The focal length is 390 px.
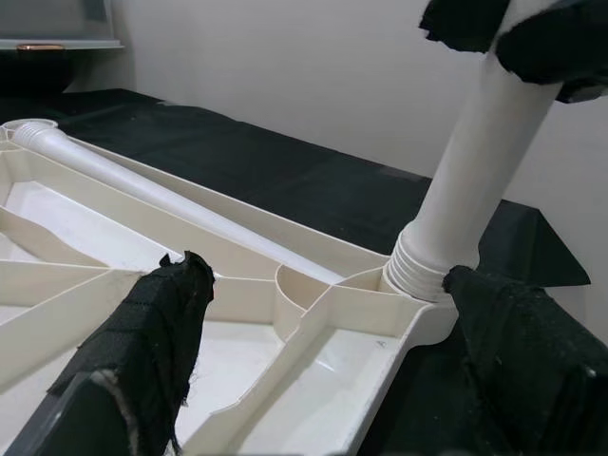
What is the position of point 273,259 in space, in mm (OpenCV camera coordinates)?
(-25, 22, 288)

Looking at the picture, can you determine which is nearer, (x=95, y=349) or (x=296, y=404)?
(x=95, y=349)

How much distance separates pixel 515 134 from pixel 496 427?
0.177 metres

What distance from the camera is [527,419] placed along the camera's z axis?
0.229 ft

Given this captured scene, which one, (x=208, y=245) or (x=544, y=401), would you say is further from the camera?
(x=208, y=245)

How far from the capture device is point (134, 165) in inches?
15.43

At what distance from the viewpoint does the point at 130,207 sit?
0.349 m

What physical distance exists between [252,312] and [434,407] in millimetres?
127

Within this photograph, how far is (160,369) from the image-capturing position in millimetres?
71

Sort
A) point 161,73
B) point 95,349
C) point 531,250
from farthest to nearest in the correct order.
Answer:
1. point 161,73
2. point 531,250
3. point 95,349

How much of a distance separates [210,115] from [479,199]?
26.36 inches

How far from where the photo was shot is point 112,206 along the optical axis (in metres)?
0.359

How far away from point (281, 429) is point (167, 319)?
155 mm

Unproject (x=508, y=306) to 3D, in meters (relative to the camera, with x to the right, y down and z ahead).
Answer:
(0.041, 0.015, 0.078)

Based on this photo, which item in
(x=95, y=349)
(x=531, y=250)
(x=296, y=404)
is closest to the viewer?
(x=95, y=349)

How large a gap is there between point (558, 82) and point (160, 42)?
2.713 ft

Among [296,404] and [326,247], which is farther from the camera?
[326,247]

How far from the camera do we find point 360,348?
257 mm

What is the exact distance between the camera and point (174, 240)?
0.329 meters

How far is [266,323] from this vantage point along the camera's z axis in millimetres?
264

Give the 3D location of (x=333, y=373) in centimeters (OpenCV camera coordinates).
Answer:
(1.7, 8.8, 23.8)

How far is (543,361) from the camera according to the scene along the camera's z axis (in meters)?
0.067

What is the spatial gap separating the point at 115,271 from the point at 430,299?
0.676ft
